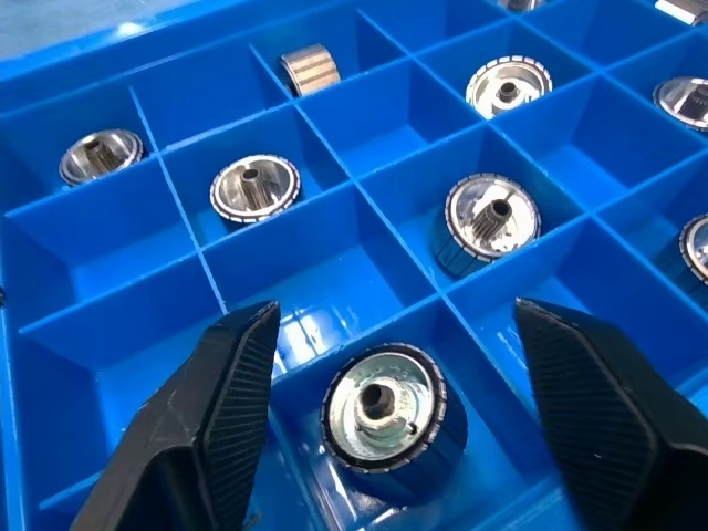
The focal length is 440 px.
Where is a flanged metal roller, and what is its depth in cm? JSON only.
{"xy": [104, 152], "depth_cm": 18.2}
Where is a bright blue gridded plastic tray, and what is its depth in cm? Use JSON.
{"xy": [122, 262], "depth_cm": 18.2}
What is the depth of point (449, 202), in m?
0.160
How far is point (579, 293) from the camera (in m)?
0.155
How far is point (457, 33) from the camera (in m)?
0.226
